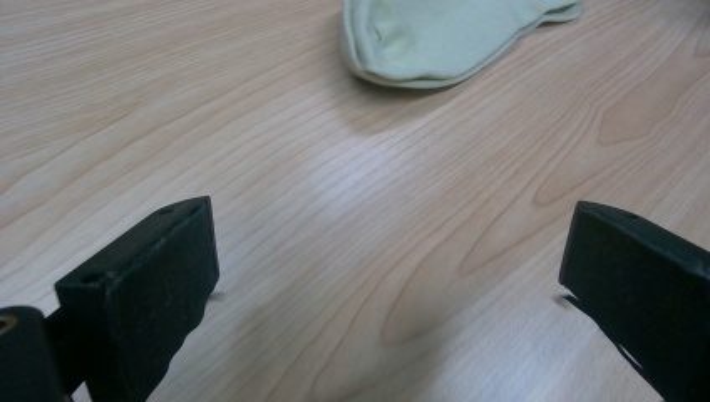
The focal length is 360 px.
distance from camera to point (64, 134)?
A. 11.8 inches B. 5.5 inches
B. 5.5 inches
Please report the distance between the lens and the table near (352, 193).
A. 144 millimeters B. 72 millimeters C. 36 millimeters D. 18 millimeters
A. 144 millimeters
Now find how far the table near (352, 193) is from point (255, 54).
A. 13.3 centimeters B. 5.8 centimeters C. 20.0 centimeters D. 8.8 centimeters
D. 8.8 centimeters
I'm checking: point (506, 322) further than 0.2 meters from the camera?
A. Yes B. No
B. No
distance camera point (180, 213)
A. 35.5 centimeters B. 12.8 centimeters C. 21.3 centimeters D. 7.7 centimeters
D. 7.7 centimeters
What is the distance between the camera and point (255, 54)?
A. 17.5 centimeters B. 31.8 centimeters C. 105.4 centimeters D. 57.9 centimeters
A. 17.5 centimeters
